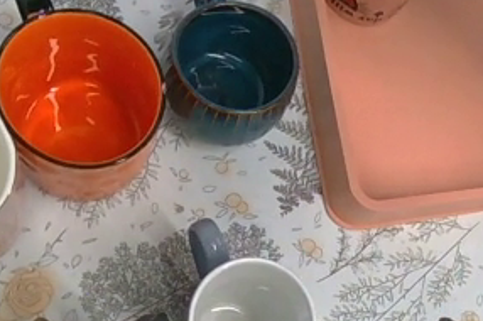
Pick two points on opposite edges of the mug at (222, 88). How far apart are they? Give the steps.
Real size ~ 8.7 cm
Edges: (202, 137), (256, 8)
Apparent size = sqrt((256 - 202)**2 + (137 - 8)**2) = 140 px
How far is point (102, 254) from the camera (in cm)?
41.3
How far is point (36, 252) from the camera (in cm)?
40.2
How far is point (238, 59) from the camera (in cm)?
45.2
